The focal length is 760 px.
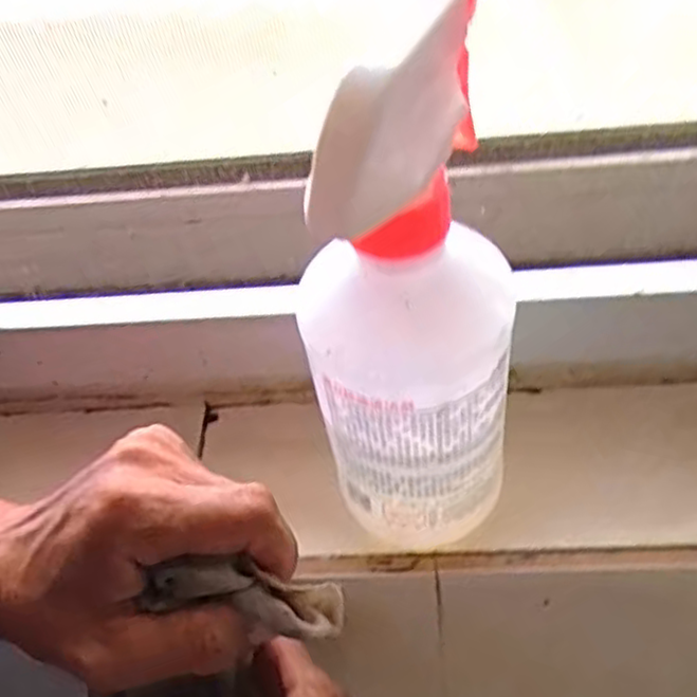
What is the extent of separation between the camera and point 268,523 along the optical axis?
10.35 inches

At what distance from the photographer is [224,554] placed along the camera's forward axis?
0.847ft

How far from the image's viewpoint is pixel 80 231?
1.347 feet

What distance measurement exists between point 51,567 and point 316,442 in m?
0.14

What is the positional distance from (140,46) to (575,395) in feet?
0.80

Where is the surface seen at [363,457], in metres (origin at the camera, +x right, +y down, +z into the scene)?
(0.005, 0.040, 0.276)

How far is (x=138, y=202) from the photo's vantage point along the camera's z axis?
1.302ft

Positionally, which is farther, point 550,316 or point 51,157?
point 51,157

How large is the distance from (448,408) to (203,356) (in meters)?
0.15

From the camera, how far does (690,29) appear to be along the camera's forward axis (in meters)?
0.36

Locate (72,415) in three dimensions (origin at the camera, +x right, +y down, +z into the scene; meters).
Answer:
(-0.145, 0.035, 0.401)

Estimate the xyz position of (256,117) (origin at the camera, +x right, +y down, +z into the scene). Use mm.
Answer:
(-50, -124, 419)

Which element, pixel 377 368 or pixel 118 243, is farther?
pixel 118 243

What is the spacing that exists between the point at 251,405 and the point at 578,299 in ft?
0.55

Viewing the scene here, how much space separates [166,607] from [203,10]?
0.690 ft

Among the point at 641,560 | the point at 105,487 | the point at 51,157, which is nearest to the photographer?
the point at 105,487

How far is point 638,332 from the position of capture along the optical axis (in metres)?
0.34

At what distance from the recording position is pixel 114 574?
25.5 cm

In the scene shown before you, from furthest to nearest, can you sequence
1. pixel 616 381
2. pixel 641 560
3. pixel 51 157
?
pixel 51 157, pixel 616 381, pixel 641 560

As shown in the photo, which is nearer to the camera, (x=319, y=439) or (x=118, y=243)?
(x=319, y=439)

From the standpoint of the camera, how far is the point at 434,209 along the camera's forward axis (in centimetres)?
21.6

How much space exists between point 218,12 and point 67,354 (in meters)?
0.17

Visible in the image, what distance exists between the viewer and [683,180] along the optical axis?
0.37m
